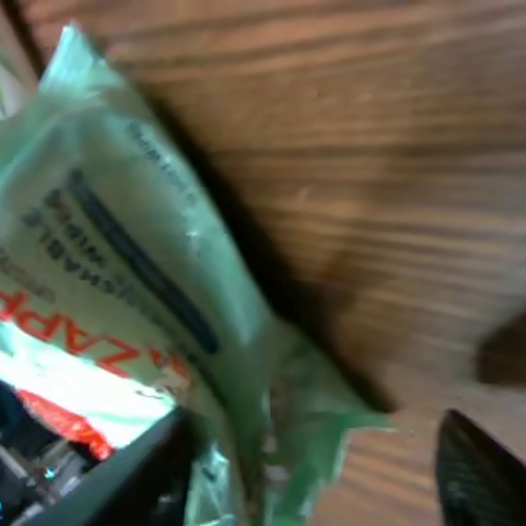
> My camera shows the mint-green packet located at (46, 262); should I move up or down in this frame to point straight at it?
up
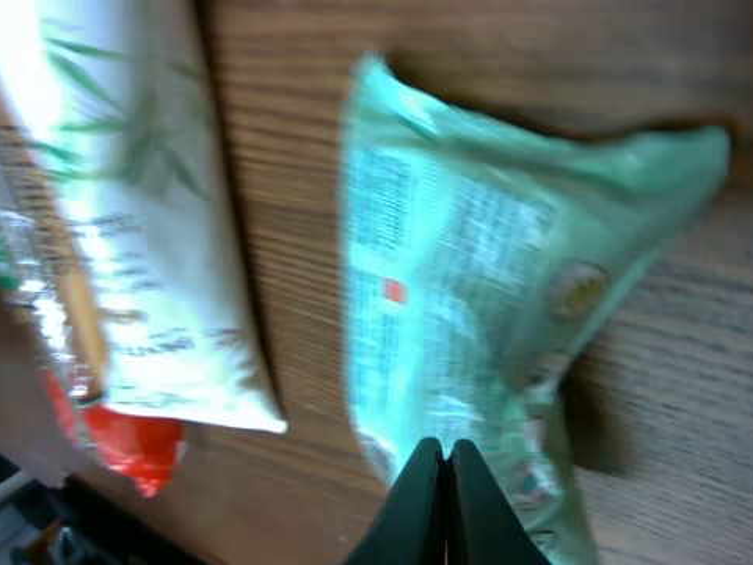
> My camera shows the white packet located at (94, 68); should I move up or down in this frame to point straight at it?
up
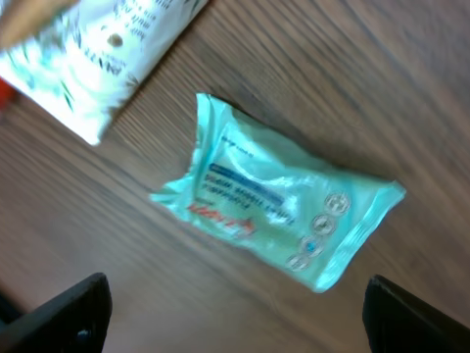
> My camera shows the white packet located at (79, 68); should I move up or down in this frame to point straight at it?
up
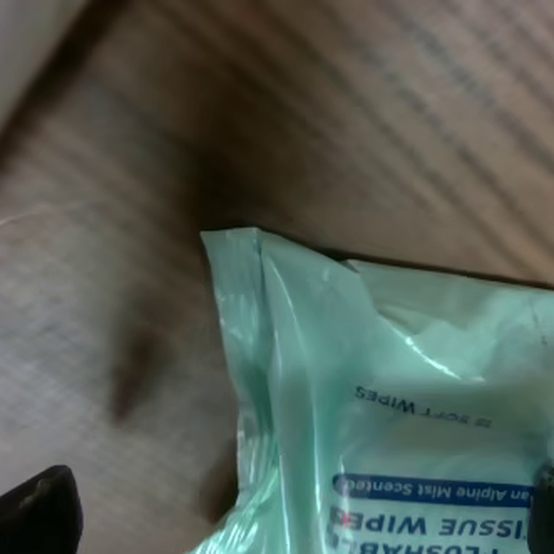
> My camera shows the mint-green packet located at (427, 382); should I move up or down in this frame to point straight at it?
up
